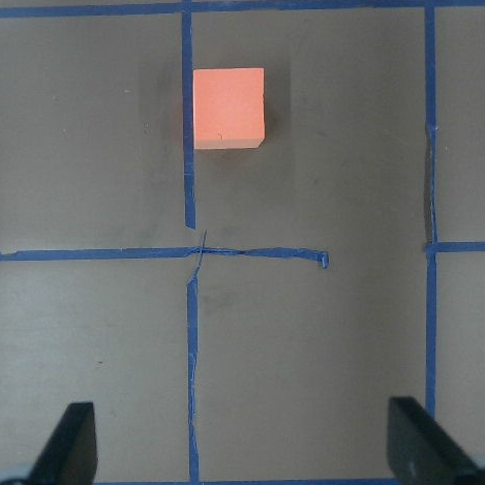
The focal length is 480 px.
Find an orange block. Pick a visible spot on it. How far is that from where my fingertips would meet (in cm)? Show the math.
Where the fingertips would meet: at (238, 411), depth: about 16.0 cm
Orange block: at (229, 115), depth: about 41.4 cm
Forward = object depth - fingertip depth = 41.4 - 16.0 = 25.4 cm
Right of the fingertips: about 1.1 cm
Down from the fingertips: about -16.4 cm
Distance = sqrt(forward^2 + right^2 + down^2) = sqrt(25.4^2 + 1.1^2 + (-16.4)^2) = 30.3 cm
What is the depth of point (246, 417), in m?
0.485
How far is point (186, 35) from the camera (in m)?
0.469
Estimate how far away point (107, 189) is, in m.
0.476
